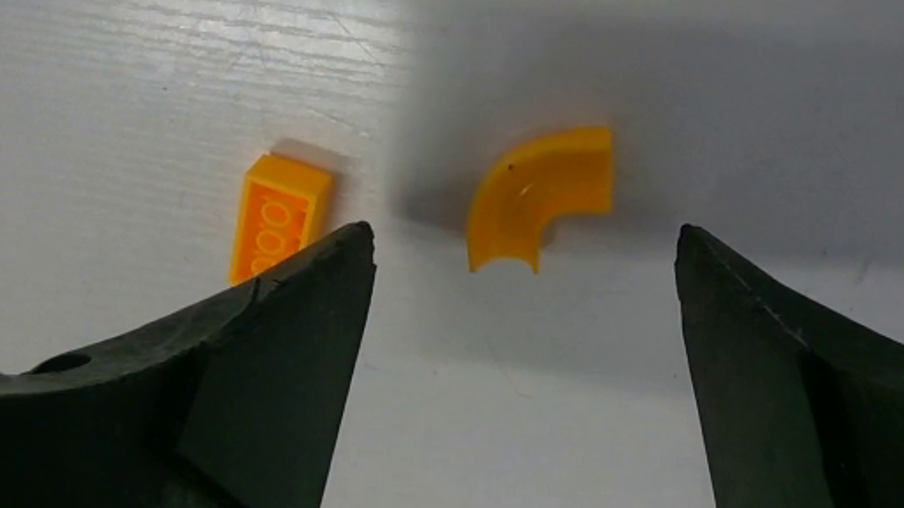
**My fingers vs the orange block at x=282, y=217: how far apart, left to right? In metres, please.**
0.052m left

